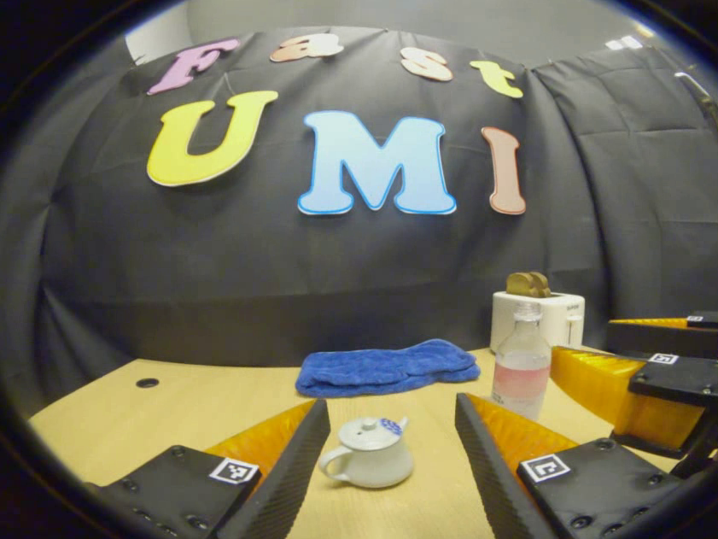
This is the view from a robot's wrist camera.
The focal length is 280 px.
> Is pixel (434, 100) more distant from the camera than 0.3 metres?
Yep.
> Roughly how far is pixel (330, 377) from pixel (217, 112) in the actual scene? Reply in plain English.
The segment joining pixel (330, 377) and pixel (217, 112) has a length of 0.80 metres.
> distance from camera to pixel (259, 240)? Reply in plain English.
The camera is separated from pixel (259, 240) by 0.58 metres.
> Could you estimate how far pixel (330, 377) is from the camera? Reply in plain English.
In this image, the depth of pixel (330, 377) is roughly 0.45 metres.
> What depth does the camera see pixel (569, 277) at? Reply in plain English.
The camera's distance to pixel (569, 277) comes out to 0.65 metres.
